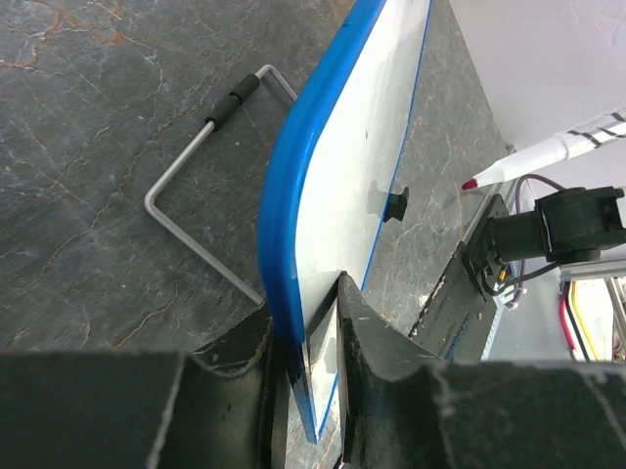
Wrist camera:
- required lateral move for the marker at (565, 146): right
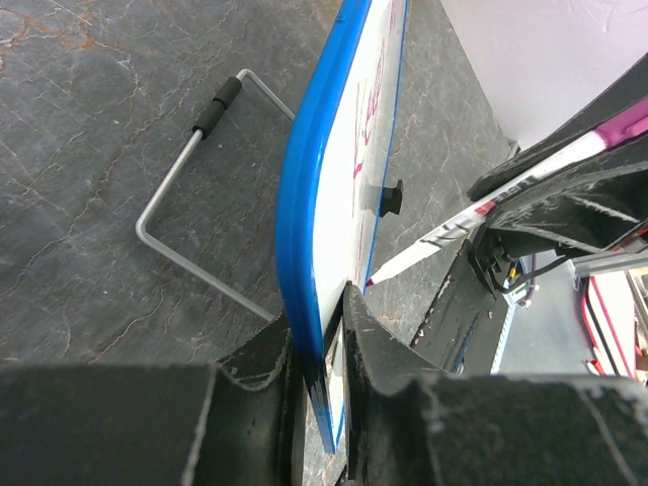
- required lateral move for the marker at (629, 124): right
